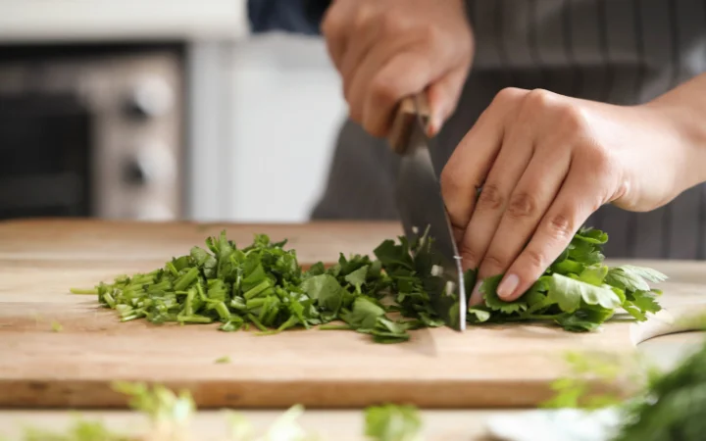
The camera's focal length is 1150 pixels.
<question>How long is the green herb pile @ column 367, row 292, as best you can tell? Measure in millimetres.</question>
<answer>Maybe 312 mm.</answer>
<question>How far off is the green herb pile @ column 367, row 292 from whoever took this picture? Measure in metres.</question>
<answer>About 0.656 m.</answer>
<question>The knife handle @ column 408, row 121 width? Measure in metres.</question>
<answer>It's about 0.024 m across.</answer>
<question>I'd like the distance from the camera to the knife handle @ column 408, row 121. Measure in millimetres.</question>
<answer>Looks like 757 mm.</answer>
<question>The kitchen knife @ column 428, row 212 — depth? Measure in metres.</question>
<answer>0.670 m from the camera.</answer>
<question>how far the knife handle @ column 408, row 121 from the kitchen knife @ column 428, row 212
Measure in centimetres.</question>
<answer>10.6 cm</answer>
